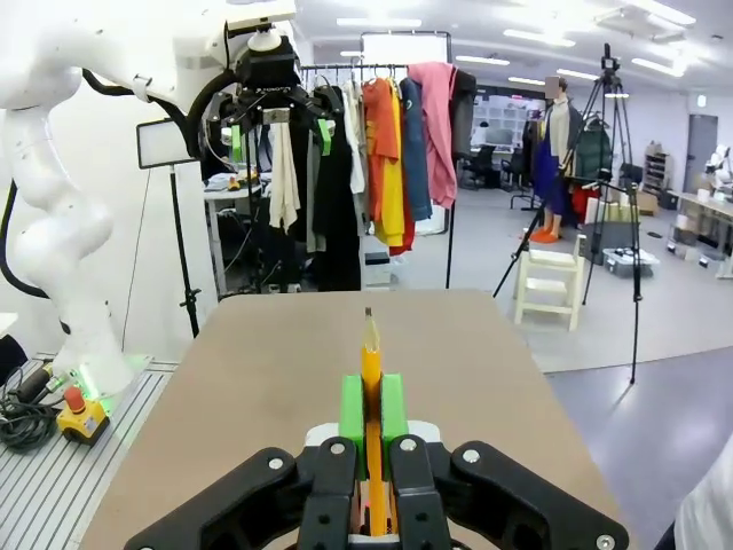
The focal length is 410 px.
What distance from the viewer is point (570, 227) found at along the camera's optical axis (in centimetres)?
435.7

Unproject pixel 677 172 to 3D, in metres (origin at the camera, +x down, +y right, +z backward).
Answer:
(-1.974, 5.413, -5.611)

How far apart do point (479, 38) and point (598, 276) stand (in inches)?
145.12

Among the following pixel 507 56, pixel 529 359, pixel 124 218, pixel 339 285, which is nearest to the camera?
pixel 529 359

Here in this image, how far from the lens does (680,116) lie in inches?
206.92

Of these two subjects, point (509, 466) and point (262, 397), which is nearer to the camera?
point (509, 466)

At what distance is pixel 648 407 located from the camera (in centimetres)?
178.5

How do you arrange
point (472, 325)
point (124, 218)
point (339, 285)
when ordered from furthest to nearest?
point (339, 285) > point (124, 218) > point (472, 325)

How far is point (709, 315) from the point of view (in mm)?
2607

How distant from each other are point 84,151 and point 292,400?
1378 millimetres

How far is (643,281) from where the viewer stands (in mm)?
3281

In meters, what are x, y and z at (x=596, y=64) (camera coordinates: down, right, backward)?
(-3.384, 3.512, -5.044)

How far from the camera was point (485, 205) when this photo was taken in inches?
230.54

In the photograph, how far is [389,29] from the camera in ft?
15.265

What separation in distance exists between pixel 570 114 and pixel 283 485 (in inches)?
174.19

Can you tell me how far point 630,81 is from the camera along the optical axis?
17.292 feet

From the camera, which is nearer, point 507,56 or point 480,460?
point 480,460

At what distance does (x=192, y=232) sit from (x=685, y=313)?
3.583 metres

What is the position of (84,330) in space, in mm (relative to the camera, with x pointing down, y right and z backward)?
(90, -570, -700)

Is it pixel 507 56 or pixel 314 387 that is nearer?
pixel 314 387

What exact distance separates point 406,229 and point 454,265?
181.1 cm

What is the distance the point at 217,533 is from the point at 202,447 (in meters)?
0.467

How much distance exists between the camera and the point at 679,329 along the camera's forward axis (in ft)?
8.102
